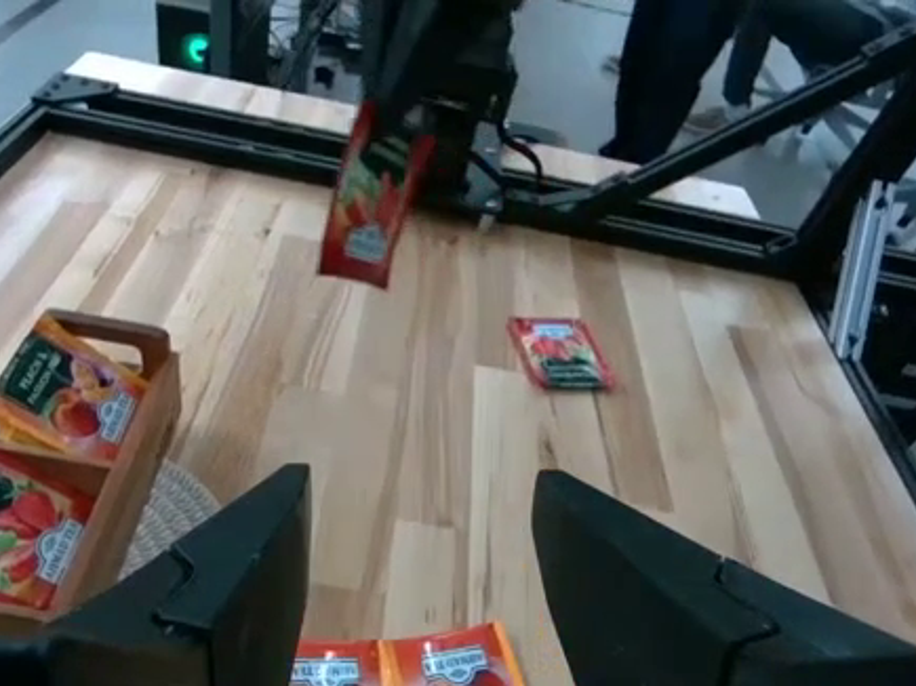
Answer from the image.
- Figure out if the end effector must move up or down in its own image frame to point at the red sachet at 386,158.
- The gripper should go up.
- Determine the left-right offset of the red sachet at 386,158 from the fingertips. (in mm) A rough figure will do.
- Roughly 6 millimetres left.
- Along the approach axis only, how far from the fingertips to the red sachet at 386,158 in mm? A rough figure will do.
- About 201 millimetres along the axis.
